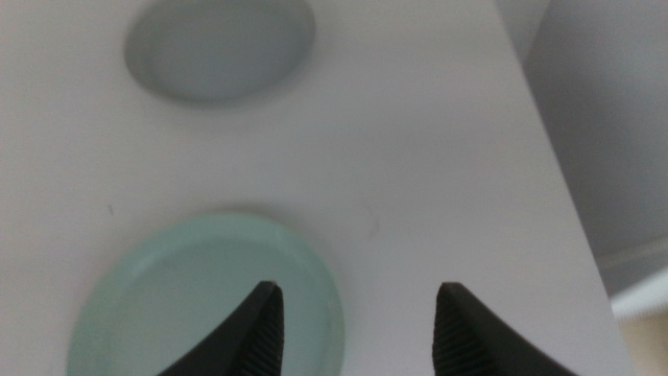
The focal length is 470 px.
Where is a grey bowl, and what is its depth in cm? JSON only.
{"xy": [218, 47], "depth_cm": 45.5}
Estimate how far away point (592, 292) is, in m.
0.345
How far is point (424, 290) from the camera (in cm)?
34.8
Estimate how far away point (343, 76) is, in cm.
43.7
